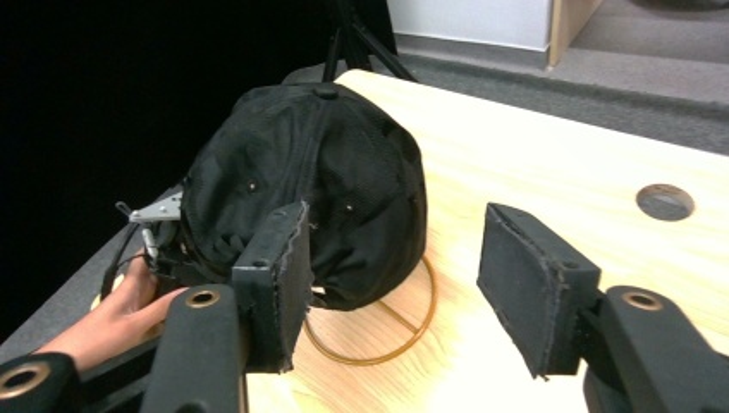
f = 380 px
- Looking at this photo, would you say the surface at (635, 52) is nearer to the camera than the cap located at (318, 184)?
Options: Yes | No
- No
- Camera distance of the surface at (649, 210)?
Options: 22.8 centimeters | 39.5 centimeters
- 39.5 centimeters
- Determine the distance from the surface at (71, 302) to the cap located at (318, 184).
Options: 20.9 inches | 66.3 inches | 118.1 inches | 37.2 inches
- 66.3 inches
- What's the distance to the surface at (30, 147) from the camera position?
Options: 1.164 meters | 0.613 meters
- 1.164 meters
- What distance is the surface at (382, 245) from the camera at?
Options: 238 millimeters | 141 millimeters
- 238 millimeters
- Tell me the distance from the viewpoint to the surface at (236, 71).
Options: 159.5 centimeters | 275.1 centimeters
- 159.5 centimeters
